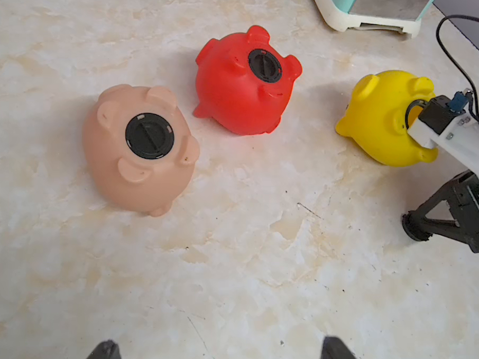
From the camera's view, does putting your hand on the right side of the yellow piggy bank at (372, 123) and pushing move the yellow piggy bank at (372, 123) toward the peach-pink piggy bank at (139, 143)?
1. no
2. yes
2.
If a laser pointer held at the peach-pink piggy bank at (139, 143) put its dot on the yellow piggy bank at (372, 123), in which direction across the image was it shining, left or right?
1. left
2. right
2.
